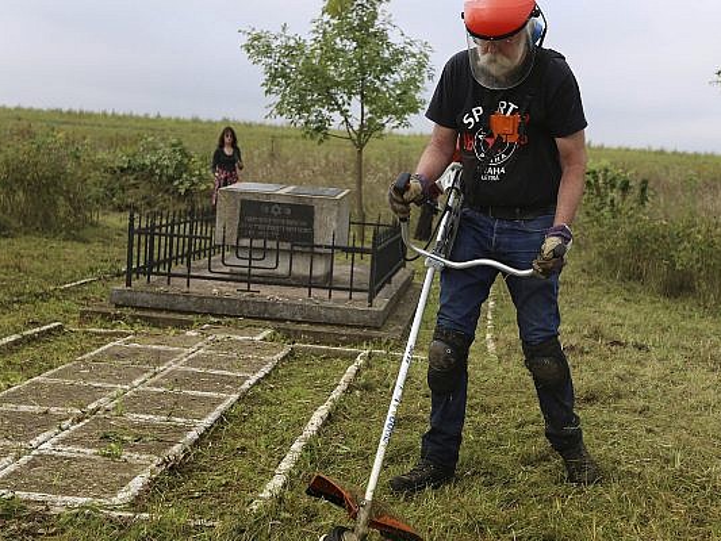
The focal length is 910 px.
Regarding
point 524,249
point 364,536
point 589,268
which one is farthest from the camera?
point 589,268

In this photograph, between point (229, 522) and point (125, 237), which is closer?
point (229, 522)

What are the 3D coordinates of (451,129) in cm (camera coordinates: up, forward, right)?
(65, 418, 41)

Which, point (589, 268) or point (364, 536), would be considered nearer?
point (364, 536)

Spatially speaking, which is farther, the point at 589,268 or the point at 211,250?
the point at 589,268

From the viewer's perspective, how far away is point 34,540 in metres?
3.37

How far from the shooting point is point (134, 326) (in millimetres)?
7473

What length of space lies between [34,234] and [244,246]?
16.3ft

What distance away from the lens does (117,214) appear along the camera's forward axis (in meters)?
17.3

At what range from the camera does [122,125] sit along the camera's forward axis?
35.5 metres

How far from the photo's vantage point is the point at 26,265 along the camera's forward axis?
32.9ft

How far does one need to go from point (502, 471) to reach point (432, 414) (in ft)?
1.54

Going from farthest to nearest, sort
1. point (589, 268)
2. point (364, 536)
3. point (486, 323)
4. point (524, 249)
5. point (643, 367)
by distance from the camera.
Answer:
point (589, 268)
point (486, 323)
point (643, 367)
point (524, 249)
point (364, 536)

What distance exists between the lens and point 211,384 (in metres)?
5.63

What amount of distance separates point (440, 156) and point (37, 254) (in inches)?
313

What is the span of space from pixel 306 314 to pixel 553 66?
4162mm

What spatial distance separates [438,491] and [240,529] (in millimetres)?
985

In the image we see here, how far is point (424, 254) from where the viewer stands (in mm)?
3687

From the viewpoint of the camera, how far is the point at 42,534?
11.2 ft

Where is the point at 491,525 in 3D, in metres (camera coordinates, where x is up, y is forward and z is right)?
(-1.04, 3.73, 0.54)

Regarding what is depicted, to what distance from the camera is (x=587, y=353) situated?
24.0 feet

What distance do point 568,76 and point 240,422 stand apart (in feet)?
8.25

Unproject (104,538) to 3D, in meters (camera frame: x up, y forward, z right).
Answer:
(-1.00, 3.38, -0.95)
